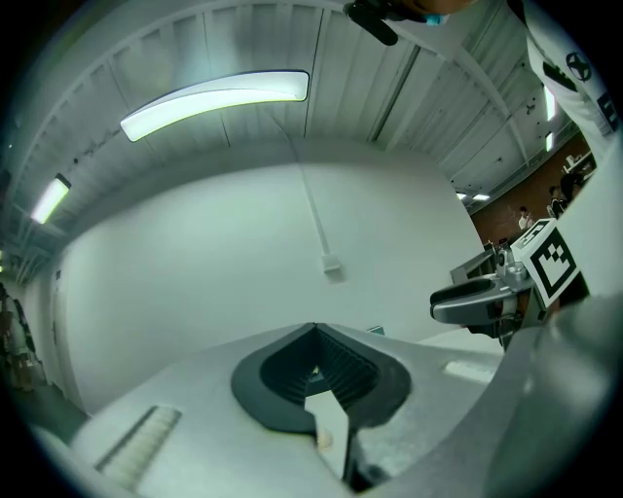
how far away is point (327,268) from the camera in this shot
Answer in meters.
0.763
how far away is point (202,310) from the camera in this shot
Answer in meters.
0.632
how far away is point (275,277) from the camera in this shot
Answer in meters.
0.750
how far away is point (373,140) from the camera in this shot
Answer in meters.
1.347
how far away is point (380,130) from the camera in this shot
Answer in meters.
1.231
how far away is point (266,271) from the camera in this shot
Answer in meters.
0.752
